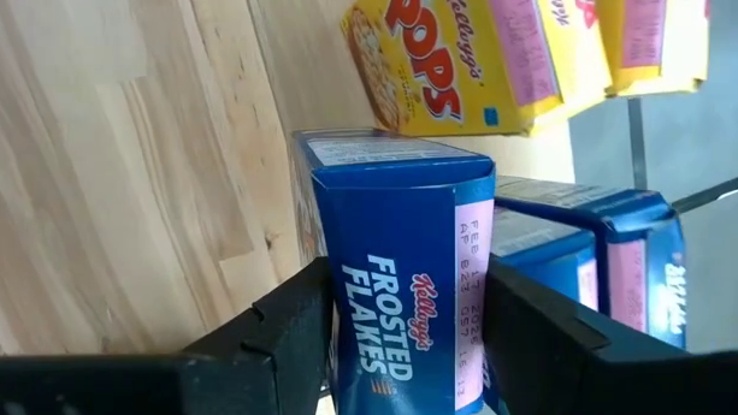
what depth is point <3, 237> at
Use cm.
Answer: About 30.5 cm
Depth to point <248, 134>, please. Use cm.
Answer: About 35.1 cm
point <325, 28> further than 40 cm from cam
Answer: No
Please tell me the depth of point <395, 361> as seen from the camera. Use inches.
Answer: About 3.5 in
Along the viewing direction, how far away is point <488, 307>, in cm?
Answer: About 9.2 cm
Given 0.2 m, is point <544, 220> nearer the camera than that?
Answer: Yes
